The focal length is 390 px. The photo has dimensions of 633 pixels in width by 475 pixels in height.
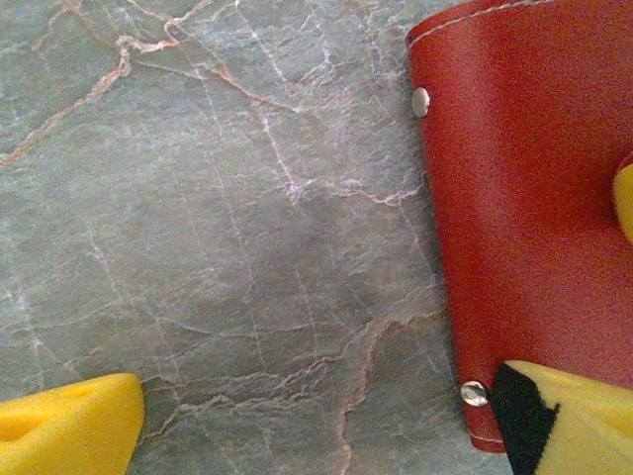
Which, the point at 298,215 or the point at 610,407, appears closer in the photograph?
the point at 610,407

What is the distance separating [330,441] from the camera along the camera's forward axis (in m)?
0.102

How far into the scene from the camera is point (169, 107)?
9.5 centimetres

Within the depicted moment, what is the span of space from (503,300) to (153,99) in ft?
0.317

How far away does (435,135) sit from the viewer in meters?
0.089

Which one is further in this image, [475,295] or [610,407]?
[475,295]

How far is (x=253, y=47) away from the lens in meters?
0.097

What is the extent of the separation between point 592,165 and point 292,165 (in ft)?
0.225

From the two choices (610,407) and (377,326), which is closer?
(610,407)

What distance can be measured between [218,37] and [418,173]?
6.1cm

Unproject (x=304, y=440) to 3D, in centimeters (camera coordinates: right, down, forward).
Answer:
(-0.2, 5.3, 10.1)

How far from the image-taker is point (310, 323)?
100mm

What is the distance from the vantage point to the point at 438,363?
10.3 cm

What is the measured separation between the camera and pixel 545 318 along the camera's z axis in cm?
9.0

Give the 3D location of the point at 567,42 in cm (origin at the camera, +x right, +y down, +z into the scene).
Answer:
(5.4, -4.2, 8.2)

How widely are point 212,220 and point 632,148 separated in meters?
0.098

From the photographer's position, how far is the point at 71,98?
9.3cm

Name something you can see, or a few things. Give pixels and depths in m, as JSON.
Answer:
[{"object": "card holder", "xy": [524, 197], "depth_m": 0.086}]
